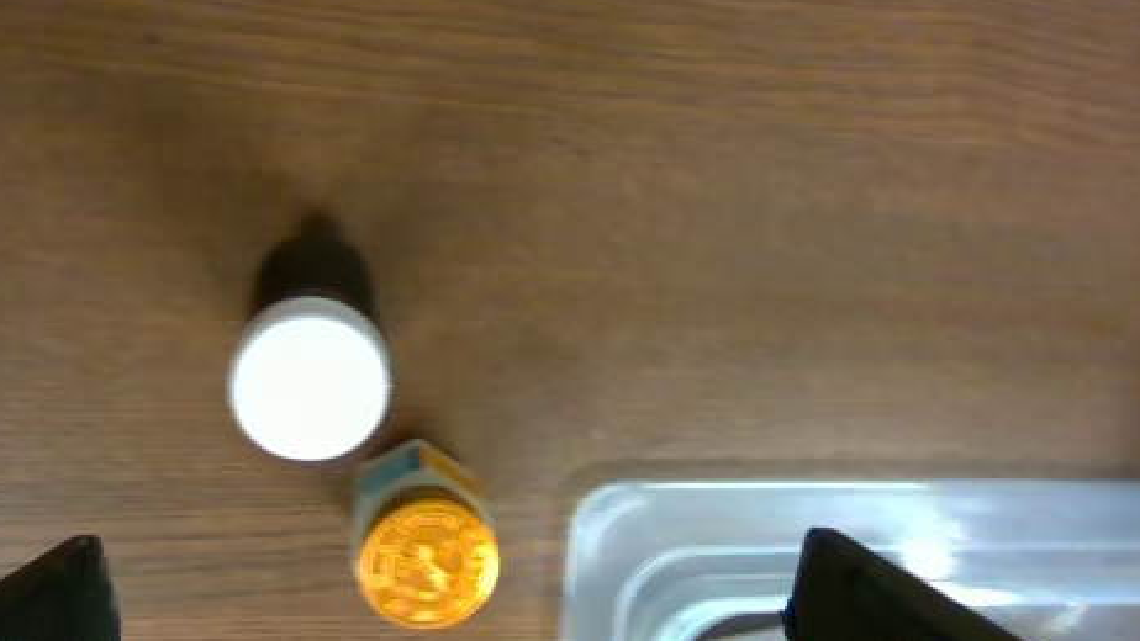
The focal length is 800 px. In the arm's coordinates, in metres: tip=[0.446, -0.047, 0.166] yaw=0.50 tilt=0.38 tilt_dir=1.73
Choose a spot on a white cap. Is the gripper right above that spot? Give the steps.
White cap: at (307, 375)
Going straight down, the gripper lands at: (389, 343)
Offset right in the image: about -0.021 m
Offset up in the image: about 0.012 m, ignoring height (the point only appears below the landing spot because of the viewpoint)
Image right, in the arm's axes = (cos(yaw), sin(yaw)) = (cos(0.50), sin(0.50)) = (0.878, 0.479)
Image up, in the arm's axes = (-sin(yaw), cos(yaw)) = (-0.479, 0.878)
Move = offset right * image right + offset up * image up = -0.021 * (0.878, 0.479) + 0.012 * (-0.479, 0.878) = (-0.024, 0.000) m
New position = tip + move = (0.446, -0.047) + (-0.024, 0.000) = (0.422, -0.047) m
Distance to move = sqrt((-0.024)^2 + 0.000^2) = 0.024 m
Lined up (within 0.02 m)? 0.024 >= 0.02, so no
